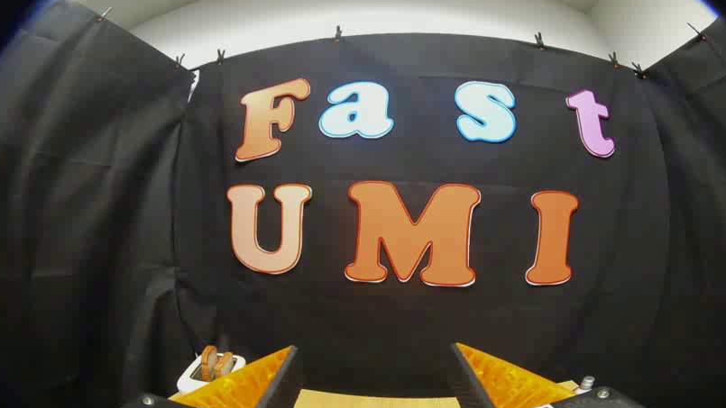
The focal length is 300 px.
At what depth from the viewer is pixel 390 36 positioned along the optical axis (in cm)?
89.5

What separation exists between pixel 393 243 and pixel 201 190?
2.341 ft

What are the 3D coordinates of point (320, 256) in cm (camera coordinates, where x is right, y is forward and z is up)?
(-12.3, 83.3, -17.1)

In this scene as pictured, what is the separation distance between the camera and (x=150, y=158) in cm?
89.5

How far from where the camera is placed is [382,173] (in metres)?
0.83

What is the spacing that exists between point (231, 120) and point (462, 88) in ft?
2.62

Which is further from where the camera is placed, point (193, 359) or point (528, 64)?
point (193, 359)

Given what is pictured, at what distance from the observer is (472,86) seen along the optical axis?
31.88 inches

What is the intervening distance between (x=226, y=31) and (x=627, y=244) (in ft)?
6.24

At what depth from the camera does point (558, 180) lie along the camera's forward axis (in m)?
0.72

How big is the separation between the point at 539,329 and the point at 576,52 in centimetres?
112.9

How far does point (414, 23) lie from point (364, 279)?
3.430 ft

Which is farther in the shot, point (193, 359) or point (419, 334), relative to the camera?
point (193, 359)

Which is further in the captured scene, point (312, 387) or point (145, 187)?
point (145, 187)

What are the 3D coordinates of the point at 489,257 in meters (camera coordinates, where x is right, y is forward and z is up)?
(0.341, 0.735, -0.161)

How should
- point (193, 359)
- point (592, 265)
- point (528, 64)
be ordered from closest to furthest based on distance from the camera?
point (592, 265) < point (528, 64) < point (193, 359)

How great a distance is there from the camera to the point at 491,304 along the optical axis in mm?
715

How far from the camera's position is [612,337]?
599mm

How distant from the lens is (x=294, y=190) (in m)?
0.87

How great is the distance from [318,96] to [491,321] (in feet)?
3.12

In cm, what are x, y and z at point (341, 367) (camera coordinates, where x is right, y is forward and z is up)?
(-7.3, 77.5, -57.4)

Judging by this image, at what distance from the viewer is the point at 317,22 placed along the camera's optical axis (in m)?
0.98

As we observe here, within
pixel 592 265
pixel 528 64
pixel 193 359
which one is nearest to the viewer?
pixel 592 265
